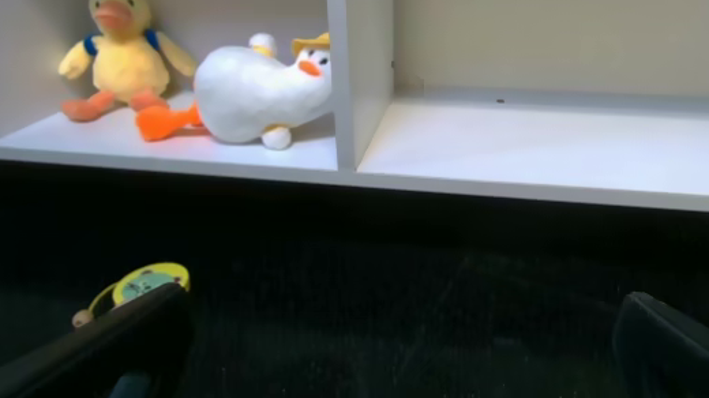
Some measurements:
Input: Is the yellow plush duck near 126,51 farther than 77 centimeters from the gripper's fingertips by straight-line distance?
Output: no
Input: From the camera's view, does the white plush duck near 259,94 sit to the right or to the left of the yellow plush duck near 126,51?
Output: right
